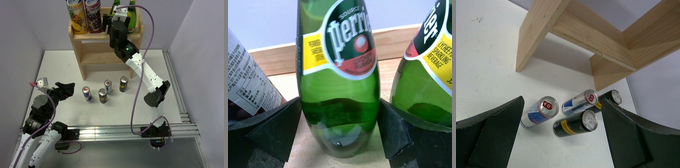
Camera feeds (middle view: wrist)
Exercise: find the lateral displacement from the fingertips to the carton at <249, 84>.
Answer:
2.9 inches to the left
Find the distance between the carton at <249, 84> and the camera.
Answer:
4.5 inches
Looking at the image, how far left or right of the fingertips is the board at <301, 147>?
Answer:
1.7 inches to the left
